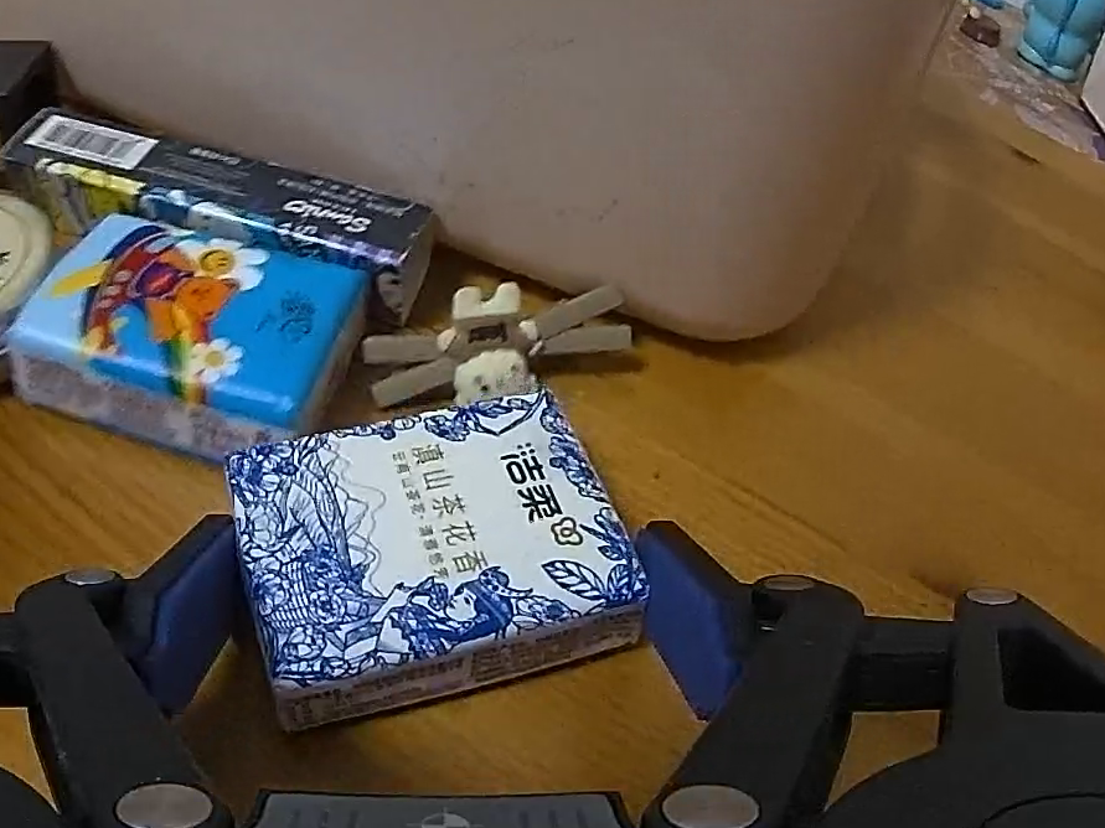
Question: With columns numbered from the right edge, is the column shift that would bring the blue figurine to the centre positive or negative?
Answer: Positive

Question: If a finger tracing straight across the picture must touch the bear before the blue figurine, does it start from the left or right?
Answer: Left

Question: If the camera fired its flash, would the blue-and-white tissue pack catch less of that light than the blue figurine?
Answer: No

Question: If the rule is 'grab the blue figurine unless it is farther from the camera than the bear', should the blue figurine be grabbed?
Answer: No

